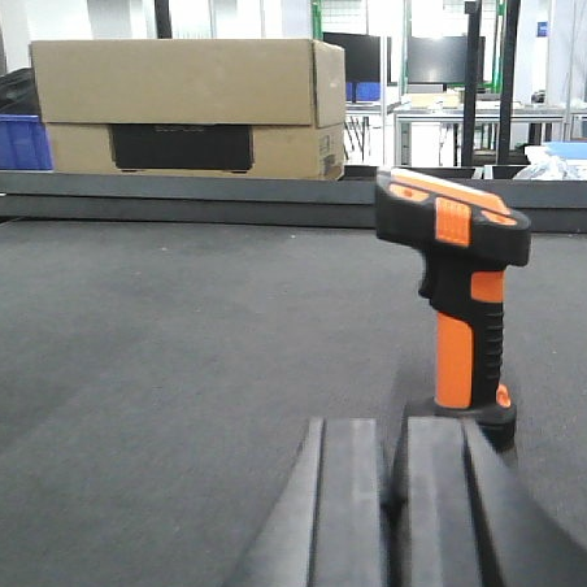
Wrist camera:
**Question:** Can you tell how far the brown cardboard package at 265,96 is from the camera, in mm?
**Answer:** 1058 mm.

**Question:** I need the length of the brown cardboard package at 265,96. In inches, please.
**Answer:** 20.6 in.

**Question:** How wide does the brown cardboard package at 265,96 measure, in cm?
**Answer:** 21.7 cm.

